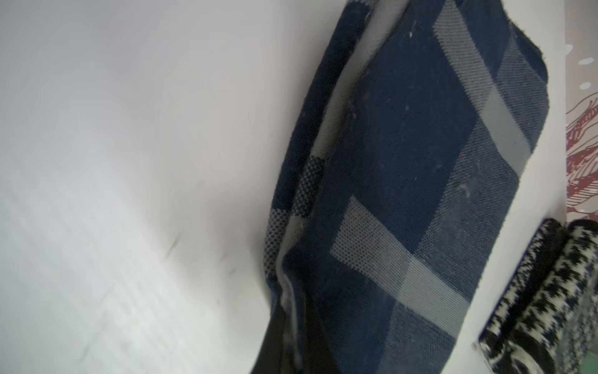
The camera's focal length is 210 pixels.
Q: Need depth of point <297, 26> from the camera. Report lengths in centimetres. Answer in a sentence.
A: In camera coordinates, point <297, 26> has a depth of 11.8 centimetres.
Q: checking depth order, point <441, 89> or point <71, 51> nearer the camera? Answer in a sentence.
A: Between point <441, 89> and point <71, 51>, the one more in the foreground is point <71, 51>.
Q: Is point <542, 352> or is point <467, 226> the farther one from the camera? Answer in a sentence.
A: Of point <542, 352> and point <467, 226>, the camera is farther from point <542, 352>.
